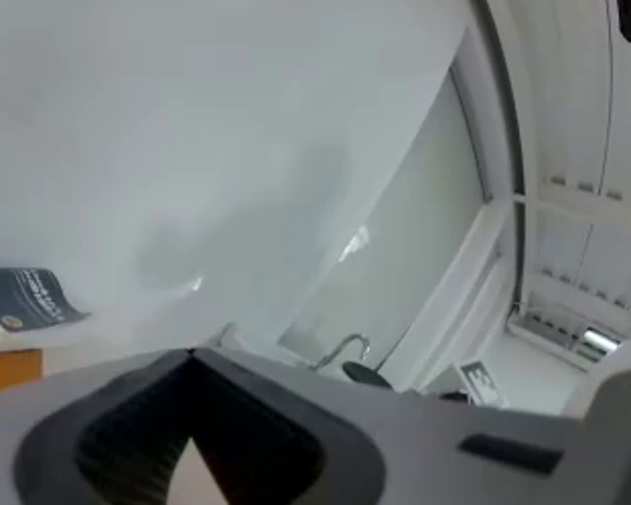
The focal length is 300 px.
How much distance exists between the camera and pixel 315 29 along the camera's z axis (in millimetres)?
668

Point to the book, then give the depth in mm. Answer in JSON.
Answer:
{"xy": [7, 301], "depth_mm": 286}

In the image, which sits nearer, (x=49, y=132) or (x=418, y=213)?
(x=49, y=132)

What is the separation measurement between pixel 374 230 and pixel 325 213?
14.00 inches

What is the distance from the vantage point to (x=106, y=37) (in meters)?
0.36

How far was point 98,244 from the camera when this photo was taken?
49.0cm

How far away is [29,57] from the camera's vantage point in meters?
0.28

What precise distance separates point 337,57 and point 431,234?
3.736 feet

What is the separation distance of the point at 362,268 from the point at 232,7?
981mm

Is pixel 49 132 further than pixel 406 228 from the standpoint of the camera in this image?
No

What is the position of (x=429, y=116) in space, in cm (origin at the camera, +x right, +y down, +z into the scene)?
(51.4, -55.2, 130.0)

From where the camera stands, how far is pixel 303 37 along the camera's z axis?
0.65 meters

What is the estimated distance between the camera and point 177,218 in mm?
592

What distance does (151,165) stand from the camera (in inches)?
20.11

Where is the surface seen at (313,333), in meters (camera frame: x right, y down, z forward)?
(0.000, 0.297, 1.169)

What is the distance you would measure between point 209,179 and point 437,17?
111.3 centimetres

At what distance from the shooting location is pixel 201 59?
0.50 m

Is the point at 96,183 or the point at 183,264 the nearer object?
the point at 96,183
